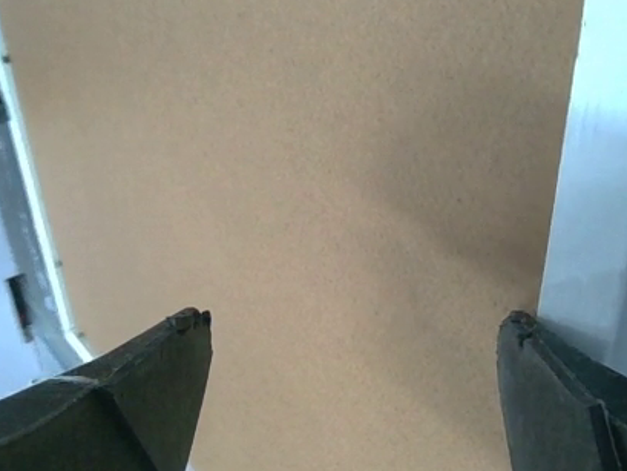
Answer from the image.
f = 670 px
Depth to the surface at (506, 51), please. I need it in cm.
approx. 13.6 centimetres

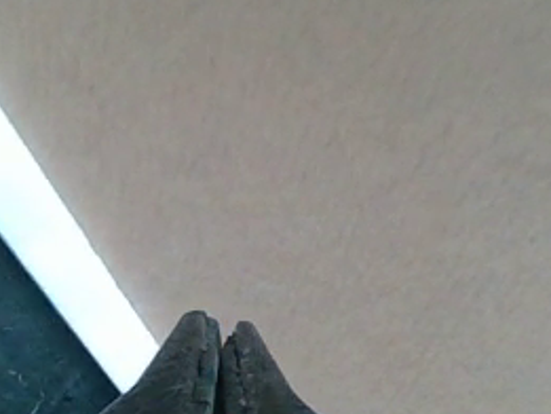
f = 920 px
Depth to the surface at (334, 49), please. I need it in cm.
approx. 15.1 centimetres

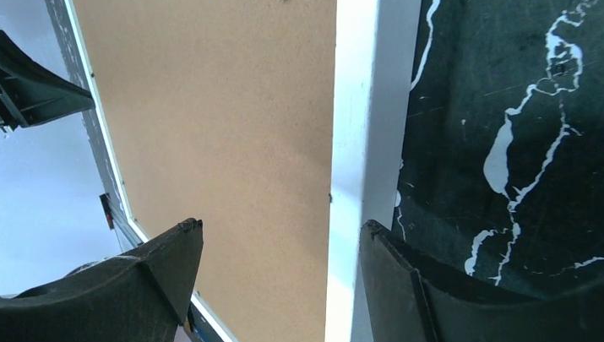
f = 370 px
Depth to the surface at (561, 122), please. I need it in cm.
approx. 11.2 centimetres

